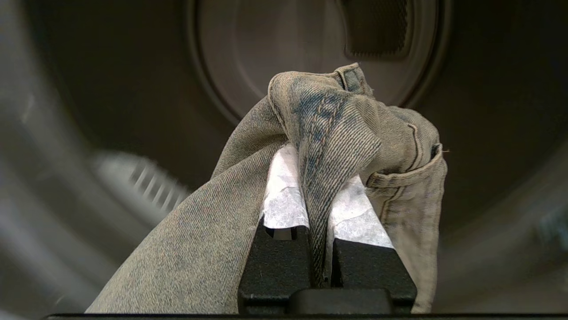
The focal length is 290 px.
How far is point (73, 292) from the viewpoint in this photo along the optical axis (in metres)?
0.24

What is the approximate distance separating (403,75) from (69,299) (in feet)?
2.51

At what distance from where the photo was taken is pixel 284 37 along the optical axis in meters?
0.76

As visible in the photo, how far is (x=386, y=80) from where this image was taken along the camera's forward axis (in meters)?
0.75

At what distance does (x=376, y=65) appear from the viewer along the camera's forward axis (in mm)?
738

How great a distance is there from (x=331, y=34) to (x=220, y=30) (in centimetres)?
28.7

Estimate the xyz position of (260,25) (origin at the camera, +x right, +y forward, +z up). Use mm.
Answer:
(-67, 746, 349)

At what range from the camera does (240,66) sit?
77.8 cm

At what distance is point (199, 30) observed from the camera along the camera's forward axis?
0.72 metres

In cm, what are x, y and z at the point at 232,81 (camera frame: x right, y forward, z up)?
(-14.7, 77.8, 21.3)

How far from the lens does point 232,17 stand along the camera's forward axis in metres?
0.73

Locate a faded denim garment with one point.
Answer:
[337, 129]

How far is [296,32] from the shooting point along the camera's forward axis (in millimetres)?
751

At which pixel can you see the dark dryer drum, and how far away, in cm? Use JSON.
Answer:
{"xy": [275, 54], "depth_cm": 77.4}
